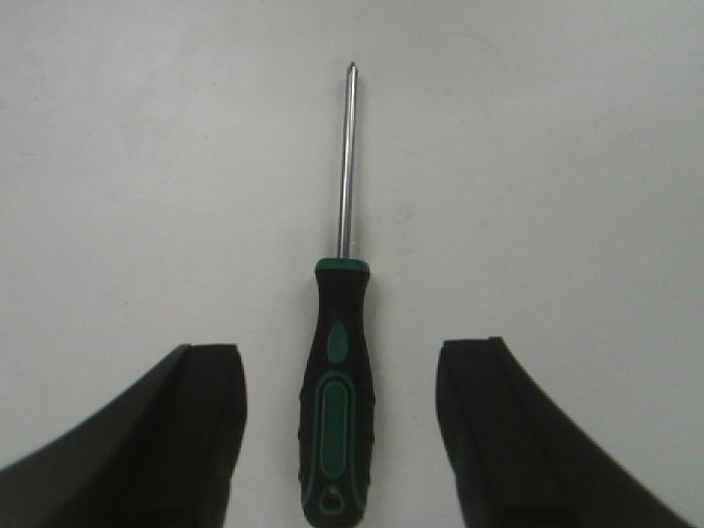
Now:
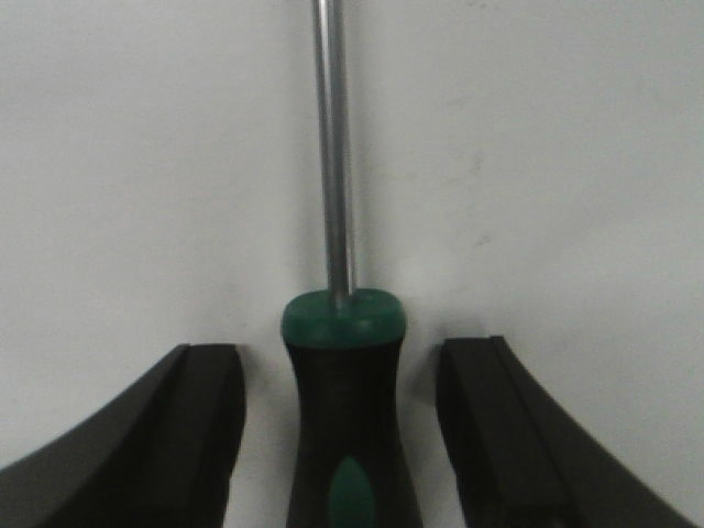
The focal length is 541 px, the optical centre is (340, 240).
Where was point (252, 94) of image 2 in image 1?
[314, 175]
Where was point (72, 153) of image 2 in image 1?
[228, 194]
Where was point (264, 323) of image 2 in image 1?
[304, 283]
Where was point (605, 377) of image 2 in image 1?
[477, 327]
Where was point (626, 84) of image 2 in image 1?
[480, 184]
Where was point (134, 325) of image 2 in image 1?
[240, 278]
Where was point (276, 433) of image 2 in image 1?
[302, 345]
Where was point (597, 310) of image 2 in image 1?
[471, 290]
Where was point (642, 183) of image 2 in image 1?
[490, 228]
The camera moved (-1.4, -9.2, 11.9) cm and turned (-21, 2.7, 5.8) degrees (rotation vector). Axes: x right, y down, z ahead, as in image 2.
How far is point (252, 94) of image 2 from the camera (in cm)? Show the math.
In image 1: (314, 175)
Lens distortion: small
Corrected for the turn = (314, 175) rotated by (21, -2.7, -5.8) degrees = (265, -41)
Shift in y = -41 - 94 = -135 px
Pixels from centre = -41 - 240 = -281 px
Depth = (focal length * move down - pixels from centre * move ahead) / shift = (541 * (-9.2) - (-281) * 11.9) / (-135) = (-4977.2 - (-3343.9)) / (-135) = -1633.3 / (-135) = 12.1 cm
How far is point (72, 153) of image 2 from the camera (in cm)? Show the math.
In image 1: (228, 194)
Lens distortion: small
Corrected for the turn = (228, 194) rotated by (21, -2.7, -5.8) degrees = (172, -9)
Shift in y = -9 - 153 = -162 px
Pixels from centre = -9 - 240 = -249 px
Depth = (focal length * move down - pixels from centre * move ahead) / shift = (541 * (-9.2) - (-249) * 11.9) / (-162) = (-4977.2 - (-2963.1)) / (-162) = -2014.1 / (-162) = 12.4 cm
